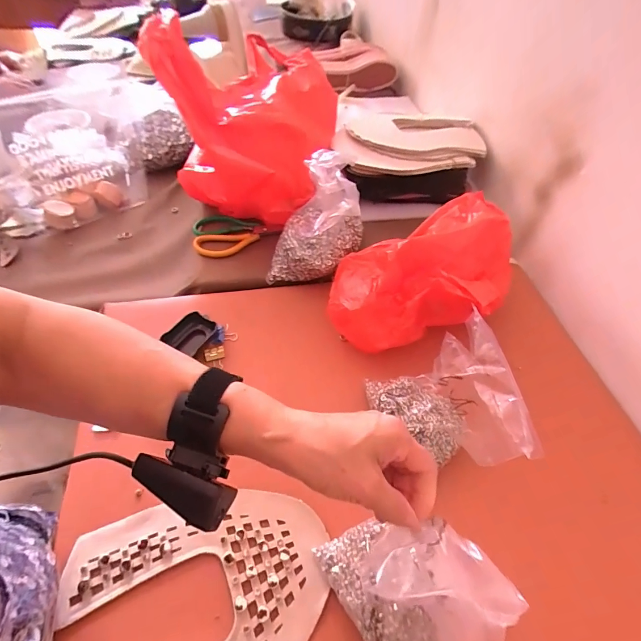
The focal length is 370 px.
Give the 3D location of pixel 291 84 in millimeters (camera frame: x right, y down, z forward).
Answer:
(-57, -456, 707)

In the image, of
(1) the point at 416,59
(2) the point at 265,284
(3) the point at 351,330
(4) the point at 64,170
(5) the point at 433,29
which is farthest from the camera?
(1) the point at 416,59

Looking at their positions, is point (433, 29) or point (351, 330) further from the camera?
point (433, 29)

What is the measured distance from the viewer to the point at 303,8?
1302mm

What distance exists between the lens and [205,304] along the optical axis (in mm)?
593

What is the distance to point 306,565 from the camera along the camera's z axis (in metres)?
0.363

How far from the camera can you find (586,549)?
45.9cm

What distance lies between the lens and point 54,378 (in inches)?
9.03

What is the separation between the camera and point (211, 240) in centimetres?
65.0

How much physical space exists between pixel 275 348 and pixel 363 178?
0.354 meters

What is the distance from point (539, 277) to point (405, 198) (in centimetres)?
28.8

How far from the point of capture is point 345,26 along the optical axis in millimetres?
1299

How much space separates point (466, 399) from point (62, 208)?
0.832m

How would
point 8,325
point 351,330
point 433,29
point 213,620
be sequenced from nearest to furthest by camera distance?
point 8,325, point 213,620, point 351,330, point 433,29

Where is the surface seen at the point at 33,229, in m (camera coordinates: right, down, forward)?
(-0.579, -0.184, 0.737)

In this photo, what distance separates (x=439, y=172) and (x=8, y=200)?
815mm

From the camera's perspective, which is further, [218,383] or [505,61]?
[505,61]

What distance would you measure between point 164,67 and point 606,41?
45.88 inches

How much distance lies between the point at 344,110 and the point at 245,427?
1.086 m

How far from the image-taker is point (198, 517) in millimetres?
238

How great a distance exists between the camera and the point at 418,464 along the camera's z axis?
252mm

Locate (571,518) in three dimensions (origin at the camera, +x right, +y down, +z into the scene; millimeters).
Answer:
(328, 258, 476)

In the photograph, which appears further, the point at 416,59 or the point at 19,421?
the point at 416,59
